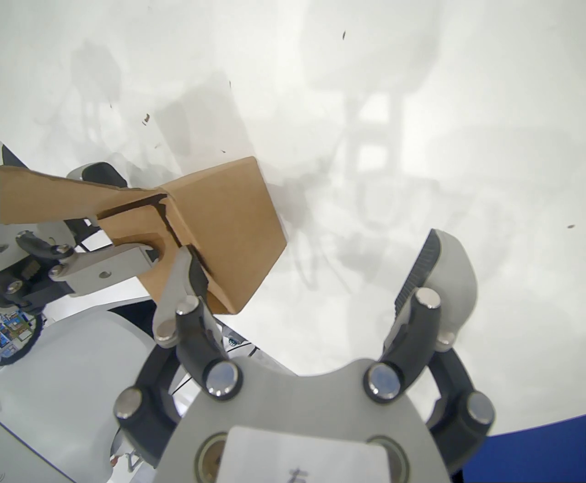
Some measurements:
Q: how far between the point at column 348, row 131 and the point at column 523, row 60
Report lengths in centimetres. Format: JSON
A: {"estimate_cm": 8.5}
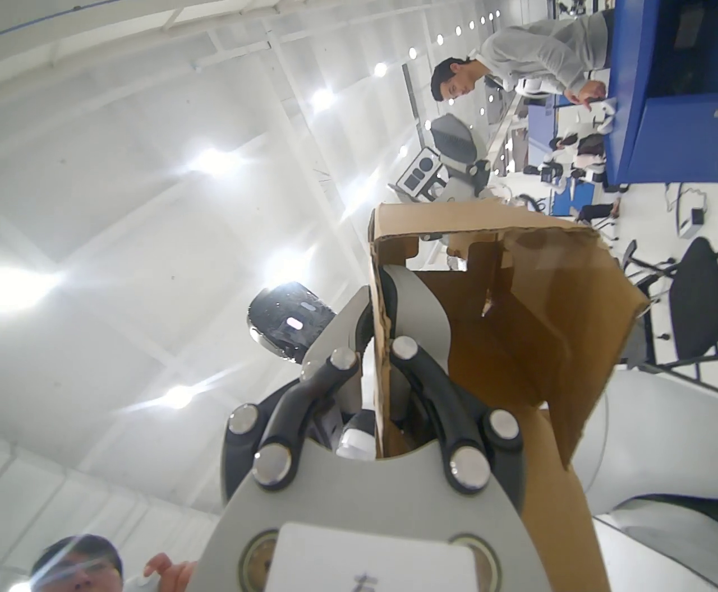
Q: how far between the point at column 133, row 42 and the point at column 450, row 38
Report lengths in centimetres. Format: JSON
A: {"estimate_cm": 619.7}
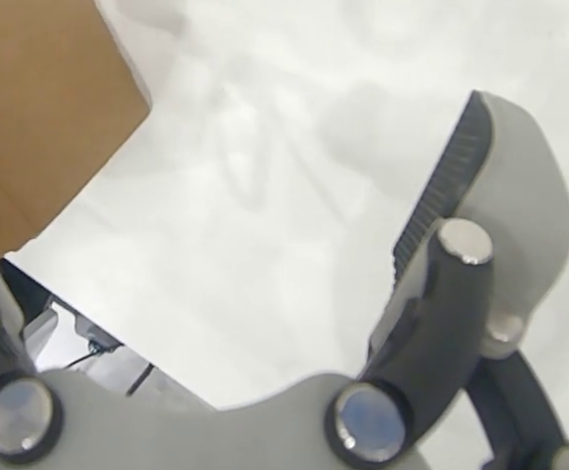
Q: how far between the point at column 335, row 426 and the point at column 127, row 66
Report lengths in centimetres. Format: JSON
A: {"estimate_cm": 16.1}
